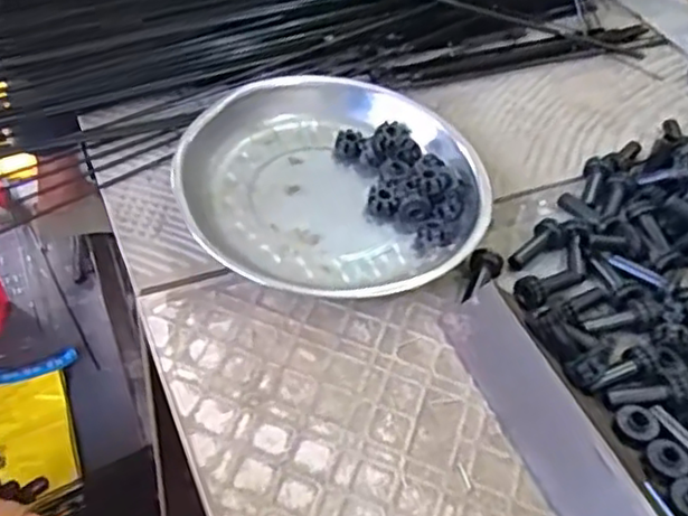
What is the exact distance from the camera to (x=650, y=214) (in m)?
0.492

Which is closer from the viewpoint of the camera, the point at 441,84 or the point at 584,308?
the point at 584,308

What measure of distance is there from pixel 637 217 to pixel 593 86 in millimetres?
145

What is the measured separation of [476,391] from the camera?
1.306 feet

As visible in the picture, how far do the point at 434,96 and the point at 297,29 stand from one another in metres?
0.115

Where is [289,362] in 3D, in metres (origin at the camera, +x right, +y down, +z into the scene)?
(-0.030, 0.055, 0.391)

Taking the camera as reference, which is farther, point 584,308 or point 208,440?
point 584,308

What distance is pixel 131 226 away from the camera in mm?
435

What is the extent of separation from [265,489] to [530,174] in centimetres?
28.6

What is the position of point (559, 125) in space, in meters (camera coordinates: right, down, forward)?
(0.153, -0.096, 0.556)

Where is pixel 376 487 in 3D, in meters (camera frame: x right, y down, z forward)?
(0.013, 0.106, 0.353)

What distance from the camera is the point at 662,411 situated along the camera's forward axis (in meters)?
0.393

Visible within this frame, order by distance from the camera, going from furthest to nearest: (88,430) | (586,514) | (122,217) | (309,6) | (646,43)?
(88,430) > (646,43) > (309,6) > (122,217) > (586,514)

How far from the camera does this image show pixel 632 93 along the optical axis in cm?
59.7

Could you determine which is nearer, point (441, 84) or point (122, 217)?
point (122, 217)

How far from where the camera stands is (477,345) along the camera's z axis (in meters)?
0.398

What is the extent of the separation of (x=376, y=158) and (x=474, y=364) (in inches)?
6.28

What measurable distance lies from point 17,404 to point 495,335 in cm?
101.9

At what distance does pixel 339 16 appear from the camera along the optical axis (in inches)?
22.22

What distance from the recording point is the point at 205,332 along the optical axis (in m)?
0.394

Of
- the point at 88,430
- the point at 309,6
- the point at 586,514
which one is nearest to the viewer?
the point at 586,514

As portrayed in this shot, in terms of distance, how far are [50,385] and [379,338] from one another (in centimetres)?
96.2

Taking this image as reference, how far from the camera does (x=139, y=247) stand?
42.4 cm
